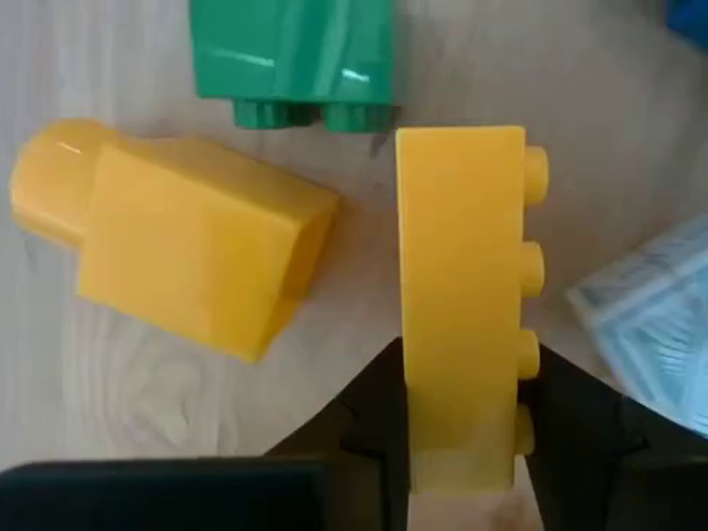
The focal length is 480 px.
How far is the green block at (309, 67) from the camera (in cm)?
8.8
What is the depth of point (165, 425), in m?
0.147
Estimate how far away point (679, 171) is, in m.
0.112
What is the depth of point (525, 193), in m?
0.078
